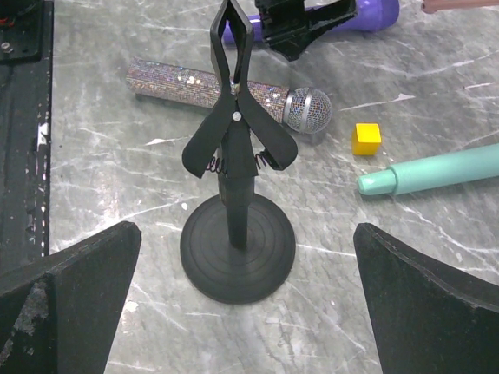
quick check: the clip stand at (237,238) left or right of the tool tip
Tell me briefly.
Pretty sure it's left.
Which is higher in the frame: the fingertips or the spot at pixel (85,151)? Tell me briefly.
The spot at pixel (85,151) is higher in the frame.
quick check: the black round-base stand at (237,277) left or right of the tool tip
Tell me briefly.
Pretty sure it's left.
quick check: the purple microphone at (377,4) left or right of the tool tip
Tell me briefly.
Pretty sure it's right.
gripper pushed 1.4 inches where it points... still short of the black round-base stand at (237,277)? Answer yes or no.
Yes
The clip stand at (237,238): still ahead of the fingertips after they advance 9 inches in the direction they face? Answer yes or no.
No
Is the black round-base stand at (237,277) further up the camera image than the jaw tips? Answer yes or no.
No.
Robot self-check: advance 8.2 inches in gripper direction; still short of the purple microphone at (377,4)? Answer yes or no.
Yes
